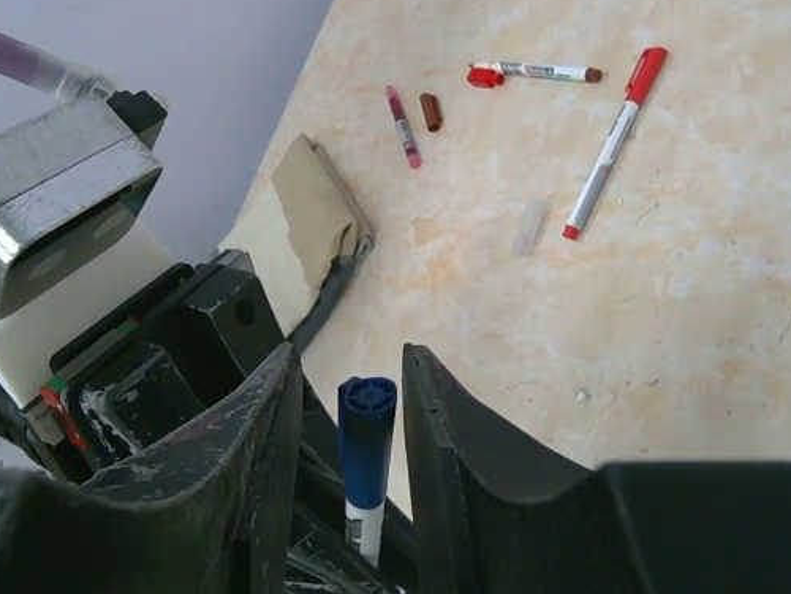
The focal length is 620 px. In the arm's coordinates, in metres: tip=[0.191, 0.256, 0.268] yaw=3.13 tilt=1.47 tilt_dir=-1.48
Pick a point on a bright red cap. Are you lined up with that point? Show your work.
Bright red cap: pixel (484, 78)
Going straight down, the gripper lands at: (715, 507)
Offset right in the picture ~ -0.078 m
Offset up in the picture ~ 0.351 m
Picture right, in the arm's axes = (cos(yaw), sin(yaw)) = (cos(3.13), sin(3.13)) = (-1.000, 0.012)
Picture up, in the arm's axes = (-sin(yaw), cos(yaw)) = (-0.012, -1.000)
Move = offset right * picture right + offset up * picture up = -0.078 * (-1.000, 0.012) + 0.351 * (-0.012, -1.000) = (0.074, -0.352) m
Target = tip + move = (0.191, 0.256) + (0.074, -0.352) = (0.265, -0.096) m
Length of the move = sqrt(0.074**2 + (-0.352)**2) = 0.360 m
Lined up (within 0.02 m)? 0.360 >= 0.02, so no
